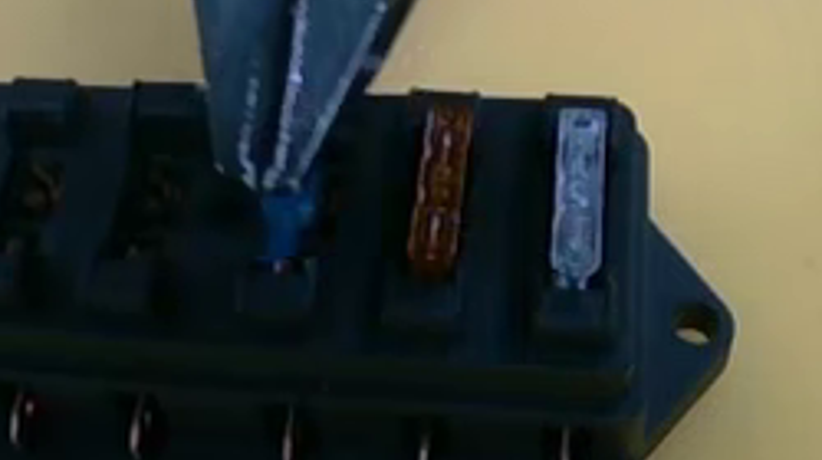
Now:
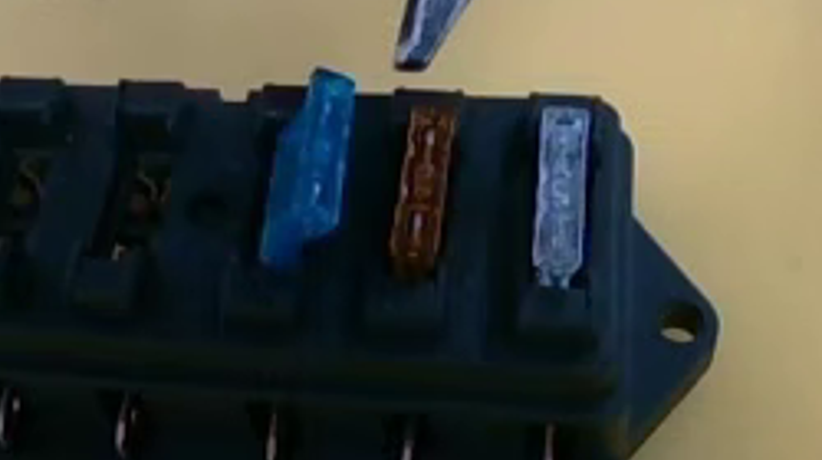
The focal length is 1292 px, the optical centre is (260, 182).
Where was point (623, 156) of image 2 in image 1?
[639, 158]
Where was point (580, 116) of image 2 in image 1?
[597, 118]
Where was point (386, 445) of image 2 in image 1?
[402, 447]
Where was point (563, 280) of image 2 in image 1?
[581, 282]
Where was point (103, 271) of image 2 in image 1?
[118, 272]
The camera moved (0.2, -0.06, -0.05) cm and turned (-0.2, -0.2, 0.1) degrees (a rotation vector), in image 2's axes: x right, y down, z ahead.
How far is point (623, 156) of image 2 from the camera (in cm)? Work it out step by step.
Same point in image 1: (639, 158)
Lens distortion: small
With the camera's turn undone = (639, 158) rotated by (0.2, 0.2, -0.1) degrees = (644, 153)
Shift in x = 644 - 623 = 21 px
Pixels from centre = 644 - 260 = 384 px
Depth = (focal length * move right - pixels from centre * move ahead) / shift = (1292 * 0.2 - 384 * (-0.05)) / 21 = (258.4 - (-19.2)) / 21 = 277.6 / 21 = 13.2 cm
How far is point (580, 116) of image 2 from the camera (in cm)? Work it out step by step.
Same point in image 1: (597, 118)
Lens distortion: small
With the camera's turn undone = (597, 118) rotated by (0.2, 0.2, -0.1) degrees = (602, 113)
Shift in x = 602 - 580 = 22 px
Pixels from centre = 602 - 260 = 342 px
Depth = (focal length * move right - pixels from centre * move ahead) / shift = (1292 * 0.2 - 342 * (-0.05)) / 22 = (258.4 - (-17.1)) / 22 = 275.5 / 22 = 12.5 cm
